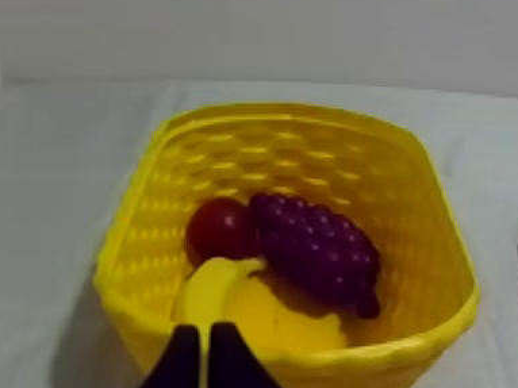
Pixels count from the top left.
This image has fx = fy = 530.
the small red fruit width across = 5 centimeters
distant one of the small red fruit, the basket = the small red fruit
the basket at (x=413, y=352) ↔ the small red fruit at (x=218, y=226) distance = 20 centimeters
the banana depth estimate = 34 centimeters
